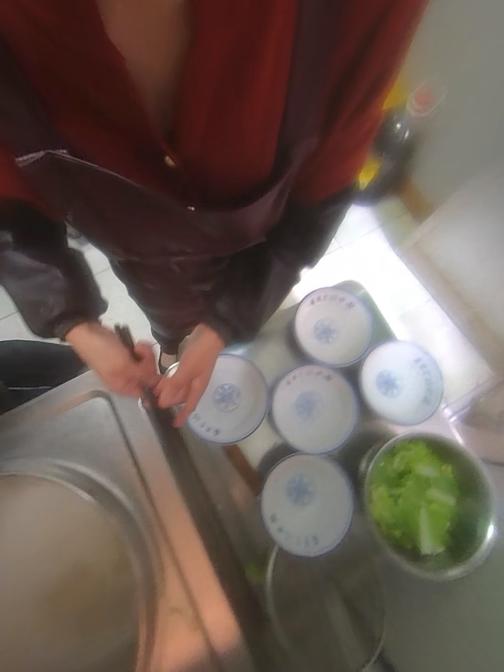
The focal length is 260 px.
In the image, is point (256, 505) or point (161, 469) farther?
point (256, 505)

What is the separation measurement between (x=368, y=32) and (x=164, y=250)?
9.96 inches

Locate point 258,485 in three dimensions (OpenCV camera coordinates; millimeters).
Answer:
(18, 394, 680)

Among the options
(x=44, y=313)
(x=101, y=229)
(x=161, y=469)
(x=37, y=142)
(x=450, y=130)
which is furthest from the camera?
(x=450, y=130)

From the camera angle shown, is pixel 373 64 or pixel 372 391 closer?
pixel 373 64

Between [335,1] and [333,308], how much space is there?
588 millimetres

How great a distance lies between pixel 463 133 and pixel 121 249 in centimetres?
131.7

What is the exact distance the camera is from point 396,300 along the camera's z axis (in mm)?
1237

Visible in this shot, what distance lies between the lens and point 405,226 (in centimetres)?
116.0

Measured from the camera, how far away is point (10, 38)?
0.429 feet

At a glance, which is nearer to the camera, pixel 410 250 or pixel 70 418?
pixel 70 418

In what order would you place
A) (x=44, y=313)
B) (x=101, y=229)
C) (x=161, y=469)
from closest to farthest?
(x=101, y=229), (x=44, y=313), (x=161, y=469)

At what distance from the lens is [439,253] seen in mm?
990

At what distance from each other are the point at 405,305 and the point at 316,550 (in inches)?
41.22

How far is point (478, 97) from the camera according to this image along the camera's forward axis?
3.109ft

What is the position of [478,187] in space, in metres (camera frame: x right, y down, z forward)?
(0.757, -0.497, 0.866)

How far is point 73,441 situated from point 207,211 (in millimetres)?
513

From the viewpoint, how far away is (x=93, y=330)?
13.15 inches

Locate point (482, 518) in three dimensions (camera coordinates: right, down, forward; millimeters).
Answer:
(452, 358, 508)

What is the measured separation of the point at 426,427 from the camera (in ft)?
1.965

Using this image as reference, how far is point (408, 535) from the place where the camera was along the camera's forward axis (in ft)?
1.952

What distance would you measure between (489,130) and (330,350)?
947 mm

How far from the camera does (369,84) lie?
0.593 ft
